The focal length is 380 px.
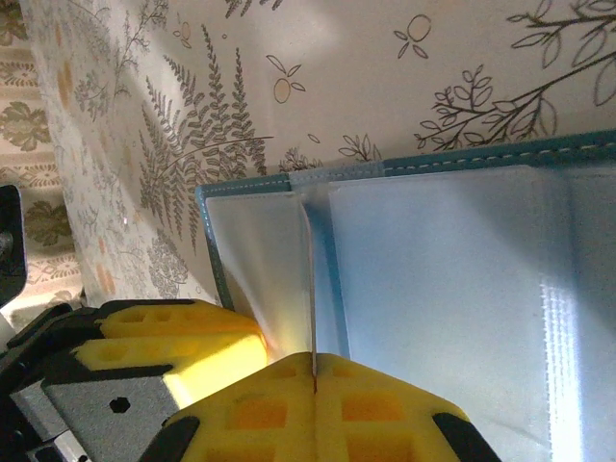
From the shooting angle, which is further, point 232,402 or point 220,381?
point 220,381

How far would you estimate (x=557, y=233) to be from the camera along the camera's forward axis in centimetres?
7.1

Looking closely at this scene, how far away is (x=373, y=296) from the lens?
0.357 feet

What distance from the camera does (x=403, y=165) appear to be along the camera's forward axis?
94 millimetres

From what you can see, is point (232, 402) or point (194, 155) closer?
point (232, 402)

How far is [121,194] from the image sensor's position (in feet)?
0.953

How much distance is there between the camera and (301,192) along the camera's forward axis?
0.125 metres

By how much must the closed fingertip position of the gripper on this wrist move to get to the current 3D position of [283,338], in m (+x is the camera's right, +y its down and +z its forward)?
(-0.012, 0.006, 0.053)

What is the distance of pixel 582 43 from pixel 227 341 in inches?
5.07

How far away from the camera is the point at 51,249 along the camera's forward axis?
0.566m

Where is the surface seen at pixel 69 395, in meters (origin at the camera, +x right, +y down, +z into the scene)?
(-0.072, 0.049, 0.110)

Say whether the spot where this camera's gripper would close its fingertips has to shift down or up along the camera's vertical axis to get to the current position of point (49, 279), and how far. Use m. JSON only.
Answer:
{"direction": "down", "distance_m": 0.039}

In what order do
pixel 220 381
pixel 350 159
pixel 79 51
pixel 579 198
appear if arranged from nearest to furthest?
pixel 579 198 < pixel 350 159 < pixel 220 381 < pixel 79 51

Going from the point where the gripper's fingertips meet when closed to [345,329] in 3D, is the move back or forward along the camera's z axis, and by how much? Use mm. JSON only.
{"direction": "forward", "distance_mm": 27}

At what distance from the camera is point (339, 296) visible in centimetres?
11.9

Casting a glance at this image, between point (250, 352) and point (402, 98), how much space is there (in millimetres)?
104

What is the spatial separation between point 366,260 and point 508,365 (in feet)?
0.143

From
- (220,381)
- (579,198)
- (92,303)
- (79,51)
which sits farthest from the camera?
(92,303)

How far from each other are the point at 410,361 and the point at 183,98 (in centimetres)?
15.3

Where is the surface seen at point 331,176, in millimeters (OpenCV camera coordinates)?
(6, -16, 114)

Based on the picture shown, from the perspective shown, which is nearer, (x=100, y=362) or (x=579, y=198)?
(x=579, y=198)

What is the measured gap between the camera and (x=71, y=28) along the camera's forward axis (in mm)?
304

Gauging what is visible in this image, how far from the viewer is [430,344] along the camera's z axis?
97 millimetres

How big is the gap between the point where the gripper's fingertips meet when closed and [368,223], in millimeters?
42

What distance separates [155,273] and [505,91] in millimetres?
250

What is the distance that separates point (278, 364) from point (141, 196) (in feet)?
0.689

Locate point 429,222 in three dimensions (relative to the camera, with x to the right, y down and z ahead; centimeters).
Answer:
(2.9, -0.2, 9.0)
